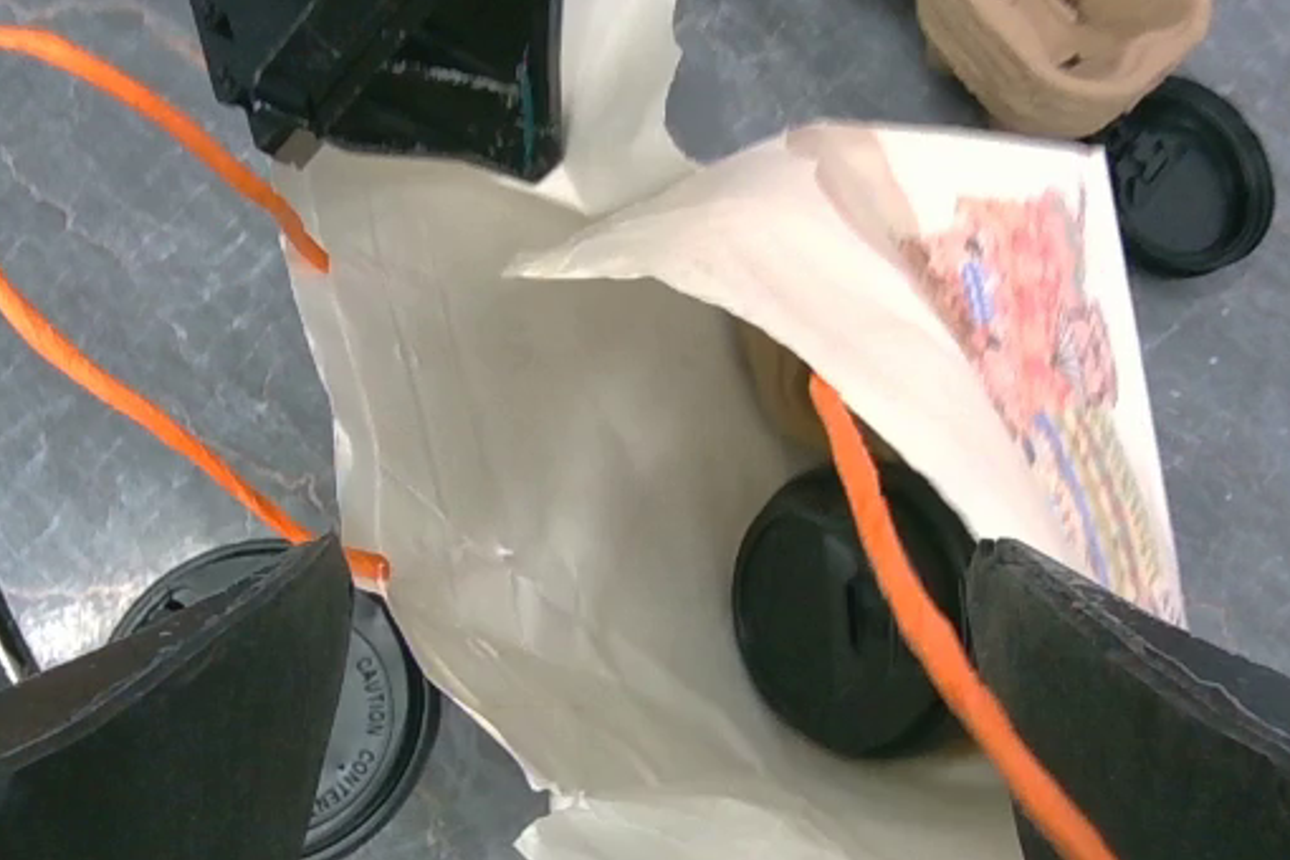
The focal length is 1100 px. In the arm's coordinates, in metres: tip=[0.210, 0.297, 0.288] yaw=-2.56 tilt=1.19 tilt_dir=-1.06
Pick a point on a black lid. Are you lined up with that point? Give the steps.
Black lid: at (1185, 150)
Where the gripper would land if lowered vertically: (537, 692)
Offset right in the image ≈ 0.285 m
Offset up in the image ≈ 0.245 m
Image right, in the arm's axes = (cos(yaw), sin(yaw)) = (cos(-2.56), sin(-2.56)) = (-0.836, -0.549)
Image up, in the arm's axes = (-sin(yaw), cos(yaw)) = (0.549, -0.836)
Move = offset right × image right + offset up × image up = 0.285 × (-0.836, -0.549) + 0.245 × (0.549, -0.836) = (-0.104, -0.361) m
Target = tip + move = (0.210, 0.297) + (-0.104, -0.361) = (0.106, -0.064) m
Distance to move = √((-0.104)² + (-0.361)²) = 0.376 m
Lined up (within 0.02 m)? 0.376 ≥ 0.02, so no
